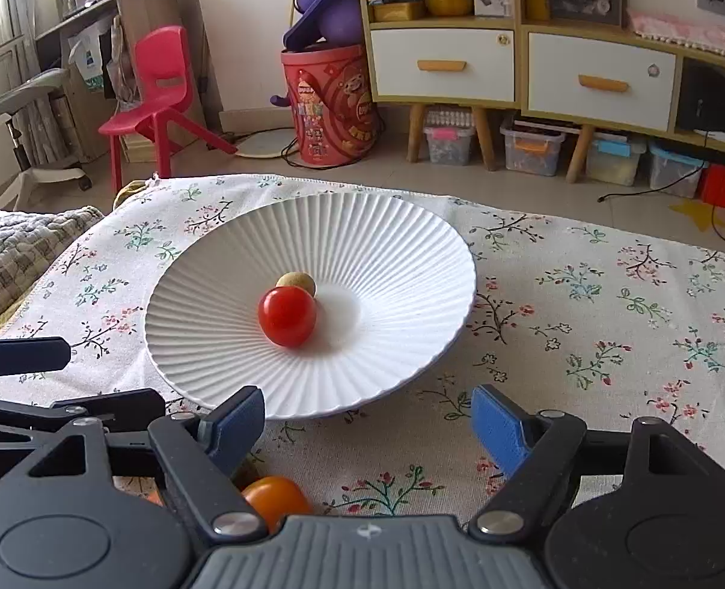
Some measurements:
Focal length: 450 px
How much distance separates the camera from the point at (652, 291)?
289 millimeters
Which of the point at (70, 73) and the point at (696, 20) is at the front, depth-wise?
the point at (696, 20)
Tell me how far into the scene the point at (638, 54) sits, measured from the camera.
749 millimeters
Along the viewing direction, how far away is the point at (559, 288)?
302 millimeters
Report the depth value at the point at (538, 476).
67 millimeters
